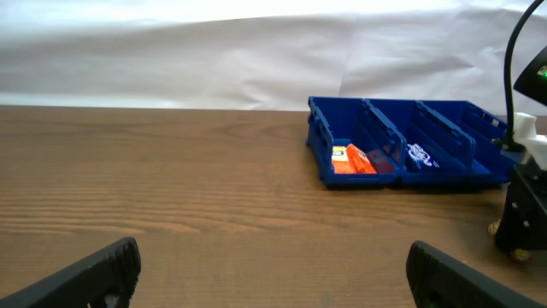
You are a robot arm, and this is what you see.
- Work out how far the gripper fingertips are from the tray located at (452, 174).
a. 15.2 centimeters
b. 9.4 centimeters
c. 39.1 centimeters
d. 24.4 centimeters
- c
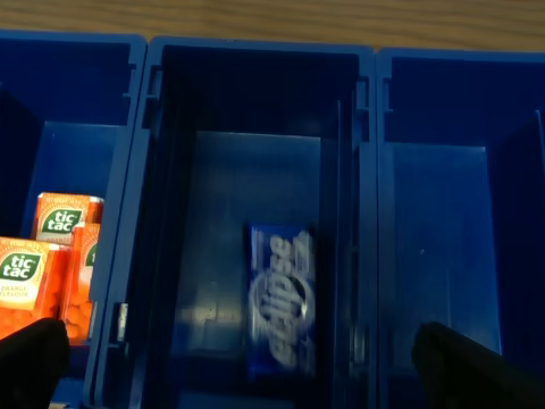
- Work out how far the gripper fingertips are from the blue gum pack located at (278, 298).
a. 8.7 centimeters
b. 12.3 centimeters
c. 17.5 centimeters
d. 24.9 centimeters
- a
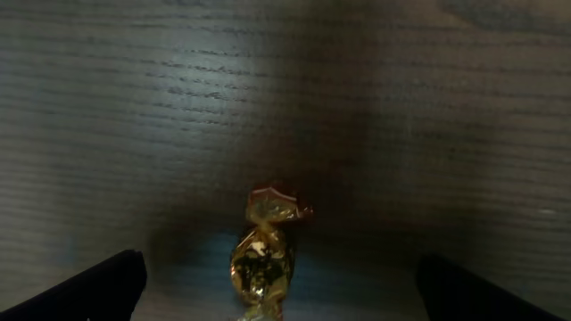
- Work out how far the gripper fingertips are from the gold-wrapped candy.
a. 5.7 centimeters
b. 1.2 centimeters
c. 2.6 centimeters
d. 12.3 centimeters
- b
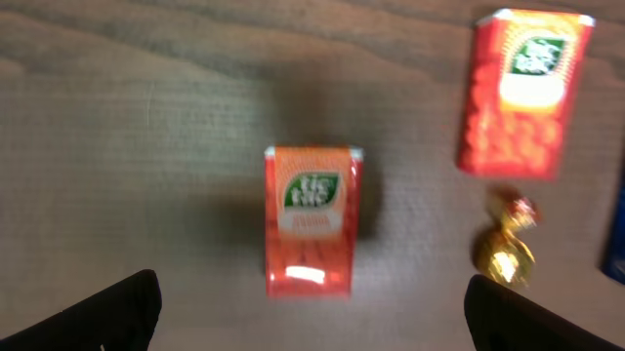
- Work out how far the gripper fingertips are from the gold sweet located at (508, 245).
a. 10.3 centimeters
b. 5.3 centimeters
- a
